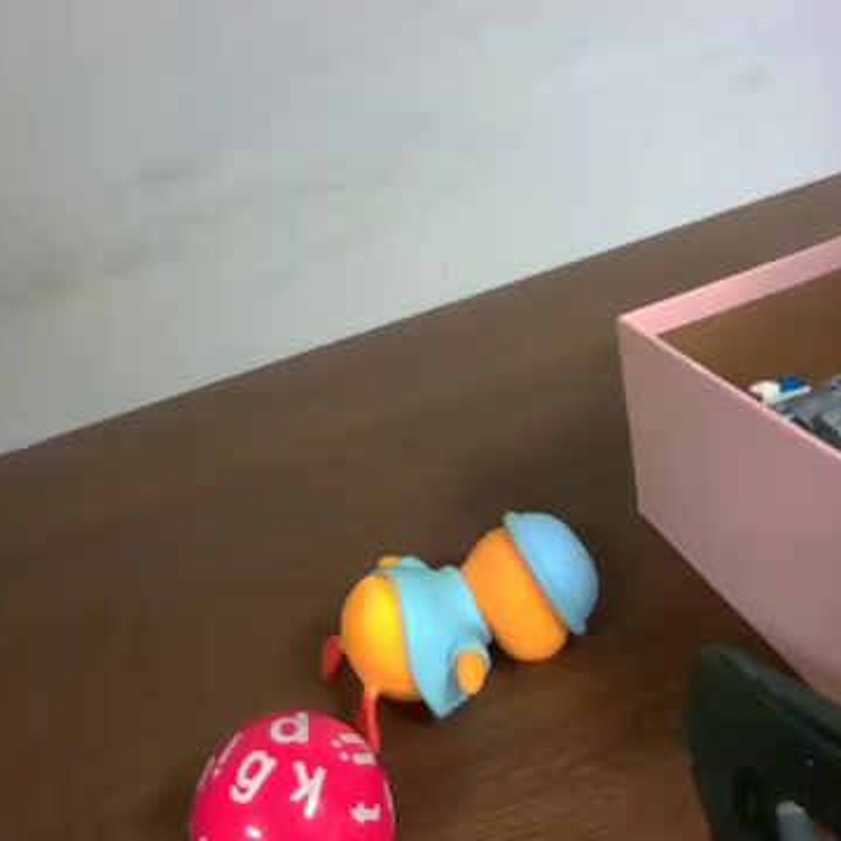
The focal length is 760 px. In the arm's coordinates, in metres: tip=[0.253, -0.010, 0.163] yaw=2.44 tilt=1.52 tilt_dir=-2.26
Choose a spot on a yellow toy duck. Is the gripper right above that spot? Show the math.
Yellow toy duck: at (424, 615)
Spot straight below the gripper: below the picture
Gap right in the picture ≈ -0.002 m
Gap up in the picture ≈ 0.149 m
Picture right, in the arm's axes = (cos(yaw), sin(yaw)) = (cos(2.44), sin(2.44)) = (-0.764, 0.645)
Picture up, in the arm's axes = (-sin(yaw), cos(yaw)) = (-0.645, -0.764)
Move = gap right × picture right + gap up × picture up = -0.002 × (-0.764, 0.645) + 0.149 × (-0.645, -0.764) = (-0.095, -0.115) m
Target = tip + move = (0.253, -0.010) + (-0.095, -0.115) = (0.158, -0.125) m
Distance to move = √((-0.095)² + (-0.115)²) = 0.149 m
Lined up (within 0.02 m)? 0.149 ≥ 0.02, so no
